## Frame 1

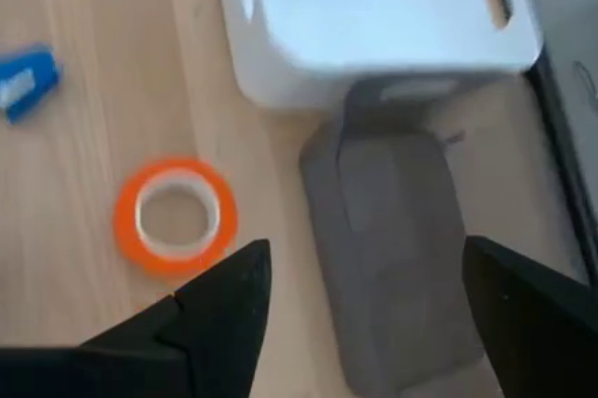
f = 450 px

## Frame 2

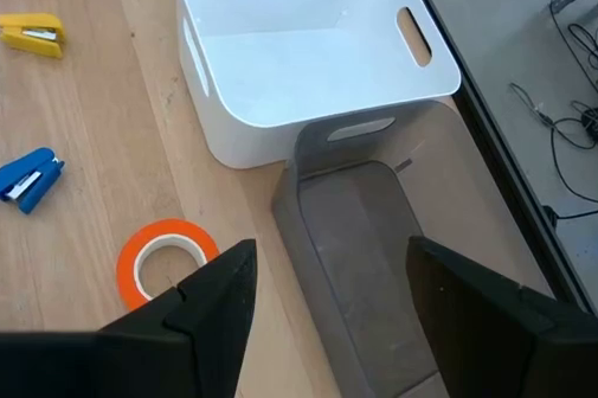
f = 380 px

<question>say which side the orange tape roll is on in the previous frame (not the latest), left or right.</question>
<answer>left</answer>
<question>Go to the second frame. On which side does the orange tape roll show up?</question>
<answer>left</answer>
